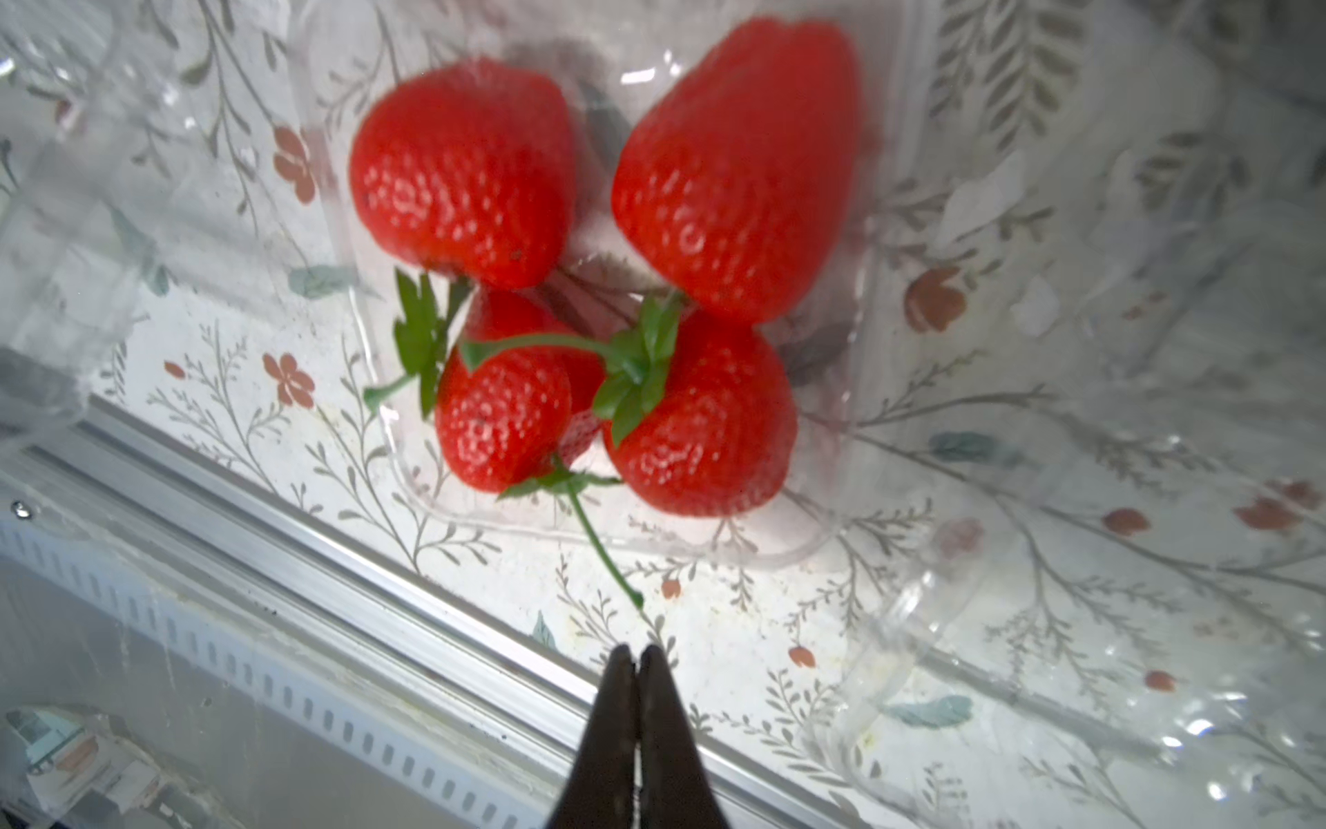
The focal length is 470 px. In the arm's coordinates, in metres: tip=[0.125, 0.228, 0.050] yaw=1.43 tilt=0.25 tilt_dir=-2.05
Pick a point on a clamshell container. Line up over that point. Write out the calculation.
Clamshell container: at (826, 535)
Where the gripper would land: (682, 534)
Gap right in the picture ≈ 0.039 m
Gap up in the picture ≈ 0.007 m
Picture right, in the arm's axes = (cos(yaw), sin(yaw)) = (cos(1.43), sin(1.43)) = (0.140, 0.990)
Picture up, in the arm's axes = (-sin(yaw), cos(yaw)) = (-0.990, 0.140)
Move = gap right × picture right + gap up × picture up = 0.039 × (0.140, 0.990) + 0.007 × (-0.990, 0.140) = (-0.001, 0.040) m
New position = tip + move = (0.125, 0.228) + (-0.001, 0.040) = (0.124, 0.268) m
Distance to move = √((-0.001)² + 0.040²) = 0.040 m
Lined up to begin with (within 0.02 m)? 0.040 ≥ 0.02, so no
